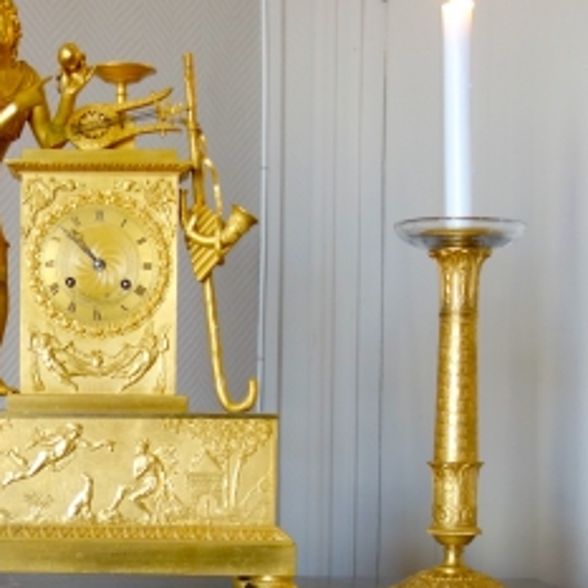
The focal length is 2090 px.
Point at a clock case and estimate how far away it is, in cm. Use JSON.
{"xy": [87, 435], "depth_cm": 150.1}
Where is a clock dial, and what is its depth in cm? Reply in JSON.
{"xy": [99, 266], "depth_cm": 153.6}
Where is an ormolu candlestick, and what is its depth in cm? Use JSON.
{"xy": [458, 440], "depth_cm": 152.0}
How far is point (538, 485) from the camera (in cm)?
181.1
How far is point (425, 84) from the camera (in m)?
1.901
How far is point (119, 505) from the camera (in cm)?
150.0
